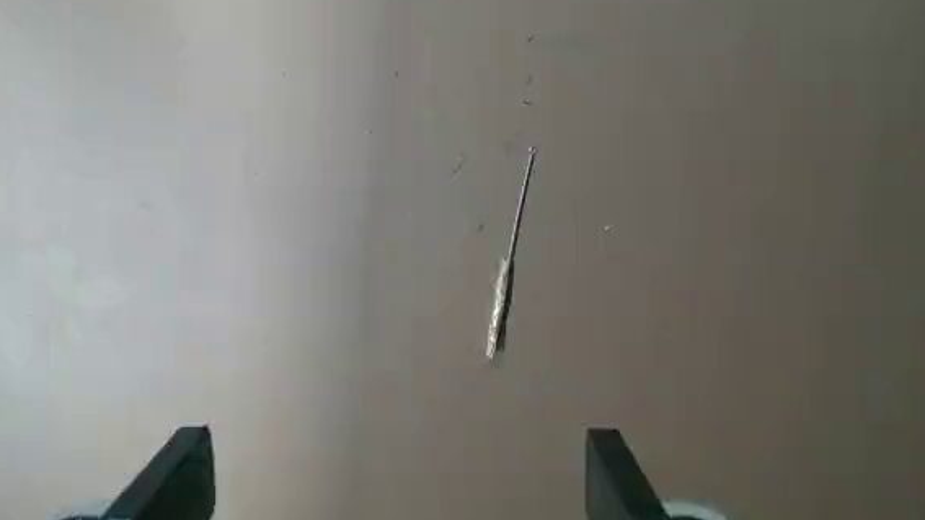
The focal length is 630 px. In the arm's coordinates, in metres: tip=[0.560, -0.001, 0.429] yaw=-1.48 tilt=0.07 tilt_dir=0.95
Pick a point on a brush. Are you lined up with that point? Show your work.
Brush: pixel (501, 297)
Spot straight below the gripper: (457, 241)
Error right in the image: about 0.040 m
Error up in the image: about -0.052 m
Image right, in the arm's axes = (cos(yaw), sin(yaw)) = (cos(-1.48), sin(-1.48)) = (0.091, -0.996)
Image up, in the arm's axes = (-sin(yaw), cos(yaw)) = (0.996, 0.091)
Move = error right * image right + error up * image up = 0.040 * (0.091, -0.996) + (-0.052) * (0.996, 0.091) = (-0.048, -0.045) m
New position = tip + move = (0.560, -0.001) + (-0.048, -0.045) = (0.512, -0.046) m
Distance to move = sqrt((-0.048)^2 + (-0.045)^2) = 0.066 m
Lined up (within 0.02 m)? 0.066 >= 0.02, so no
